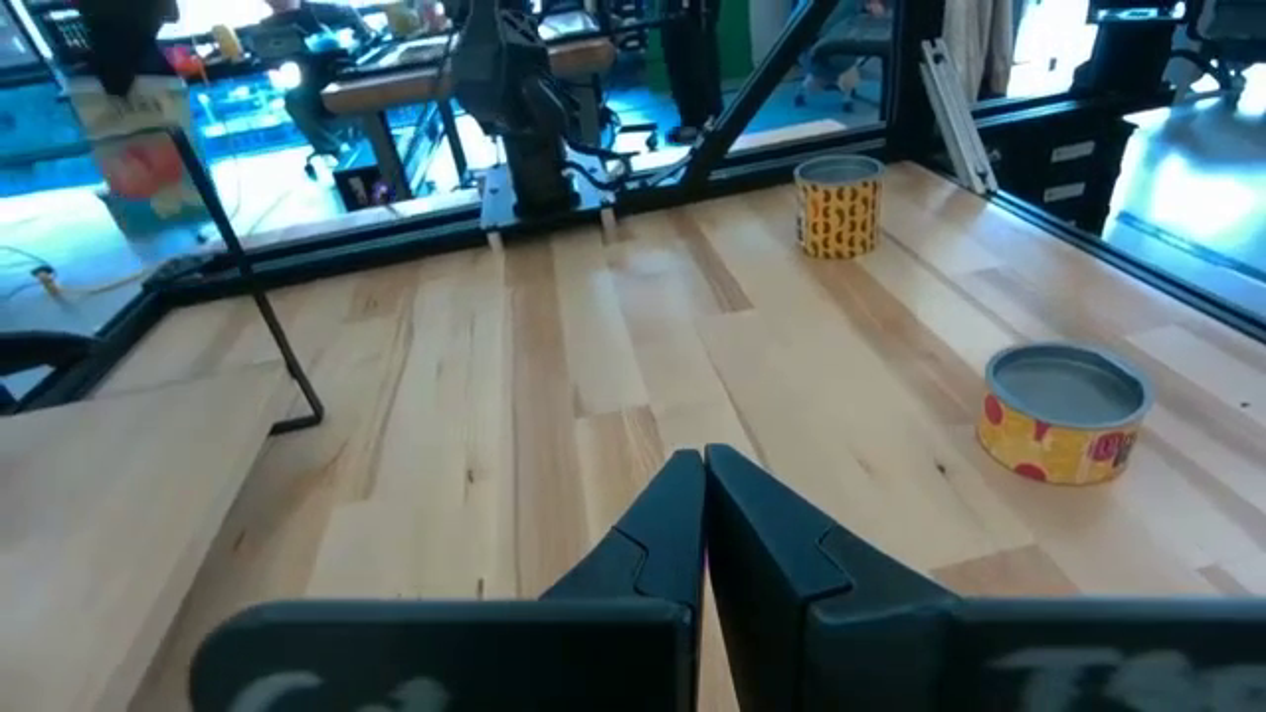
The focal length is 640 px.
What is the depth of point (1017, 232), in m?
0.473
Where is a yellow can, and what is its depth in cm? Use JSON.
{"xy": [837, 178], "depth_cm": 47.2}
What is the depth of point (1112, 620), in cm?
3.5
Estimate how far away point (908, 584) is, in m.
0.061
